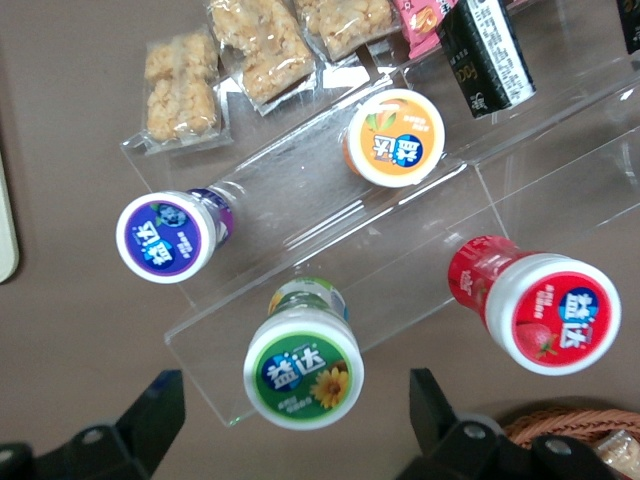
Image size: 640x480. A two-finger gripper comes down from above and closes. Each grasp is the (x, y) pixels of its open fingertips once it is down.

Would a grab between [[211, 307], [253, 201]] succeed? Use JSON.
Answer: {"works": false, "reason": "slips"}

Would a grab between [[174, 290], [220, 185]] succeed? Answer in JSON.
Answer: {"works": true}

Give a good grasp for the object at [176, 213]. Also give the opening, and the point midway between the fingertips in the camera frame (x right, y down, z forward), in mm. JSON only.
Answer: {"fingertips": [[156, 177], [204, 284]], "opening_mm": 76, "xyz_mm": [-94, -6, 253]}

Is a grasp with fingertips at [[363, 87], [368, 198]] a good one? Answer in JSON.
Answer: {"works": true}

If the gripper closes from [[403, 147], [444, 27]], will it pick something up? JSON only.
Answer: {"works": false, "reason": "finger_hits_object"}

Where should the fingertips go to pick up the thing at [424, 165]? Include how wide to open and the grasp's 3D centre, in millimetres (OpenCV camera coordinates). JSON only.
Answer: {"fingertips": [[361, 88], [413, 196]], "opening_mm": 76, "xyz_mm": [41, -62, 248]}

